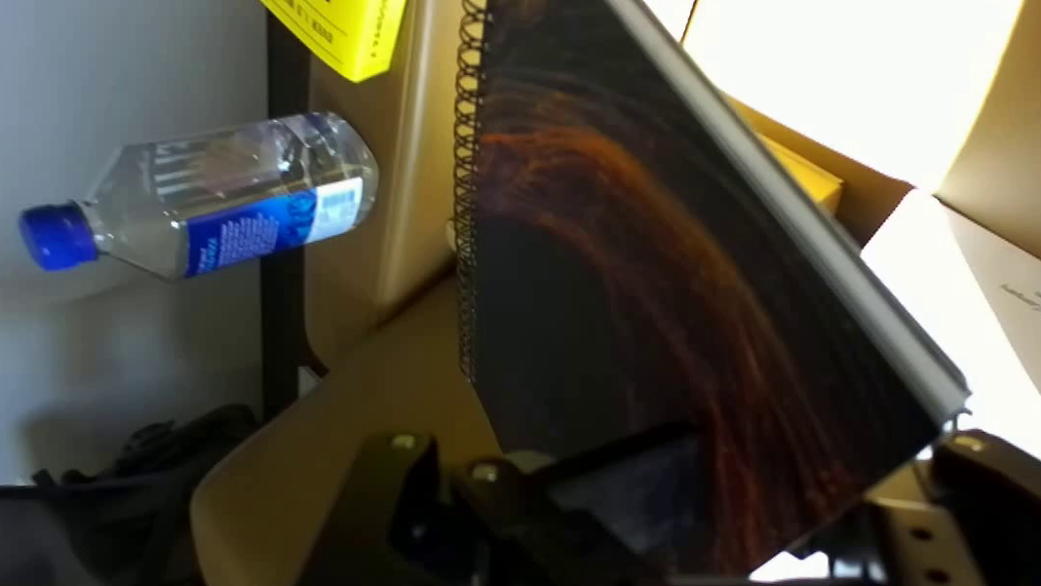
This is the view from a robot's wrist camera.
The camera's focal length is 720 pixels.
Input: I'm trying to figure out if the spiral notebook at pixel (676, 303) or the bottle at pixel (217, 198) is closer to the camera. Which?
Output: the spiral notebook
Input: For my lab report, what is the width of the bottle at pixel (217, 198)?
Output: ~0.073 m
